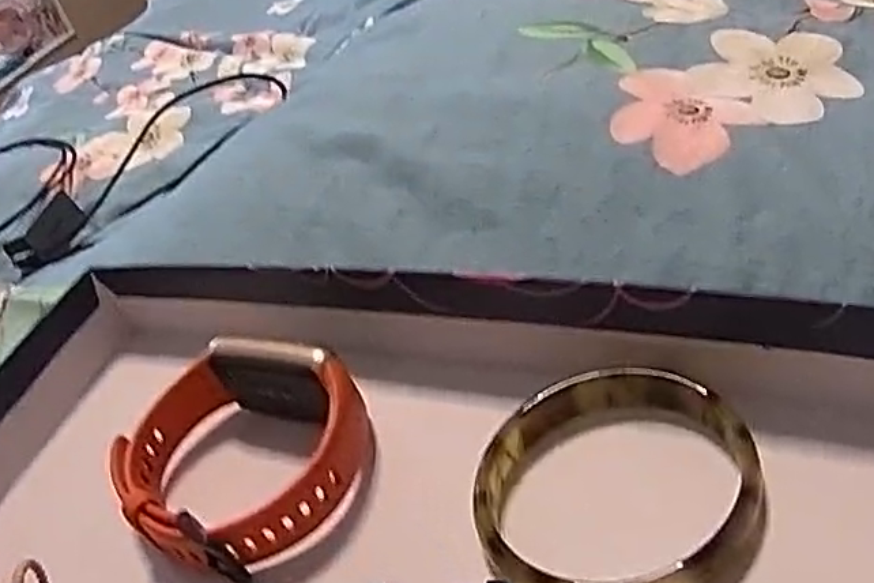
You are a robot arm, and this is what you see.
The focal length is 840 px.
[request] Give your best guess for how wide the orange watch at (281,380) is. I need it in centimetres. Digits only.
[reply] 6.3
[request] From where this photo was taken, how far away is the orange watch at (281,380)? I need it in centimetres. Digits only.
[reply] 21.3
